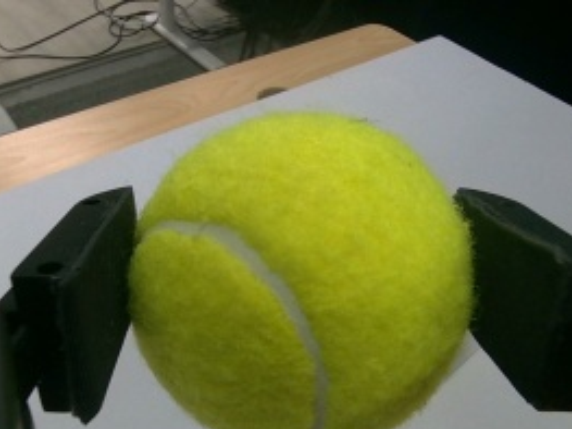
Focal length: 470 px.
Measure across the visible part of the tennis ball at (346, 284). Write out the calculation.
Actual size ≈ 6.7 cm
Edge pixels: (131, 284), (470, 284)
Apparent size = 470 − 131 = 339 px
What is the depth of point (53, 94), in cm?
168.3
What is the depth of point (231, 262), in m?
0.079
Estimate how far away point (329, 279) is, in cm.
7.6
